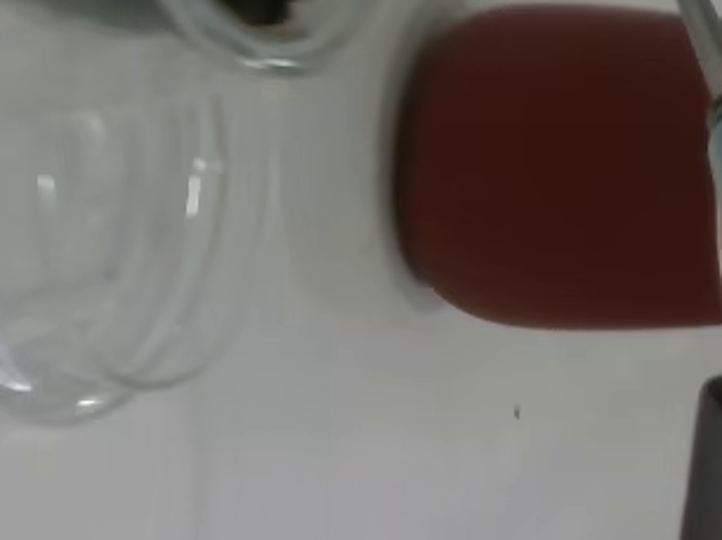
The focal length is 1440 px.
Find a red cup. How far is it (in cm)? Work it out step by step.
Position in the image: (553, 182)
Endpoints: (556, 9), (566, 327)
Apparent size = sqrt((566 - 556)^2 + (327 - 9)^2) = 318 px
True size: about 8.7 cm
Depth = focal length * true size / apparent size = 1440 * 8.7 / 318 = 39.4 cm
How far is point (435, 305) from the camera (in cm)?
42.8
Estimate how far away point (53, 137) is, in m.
0.263
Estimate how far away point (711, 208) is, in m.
0.358
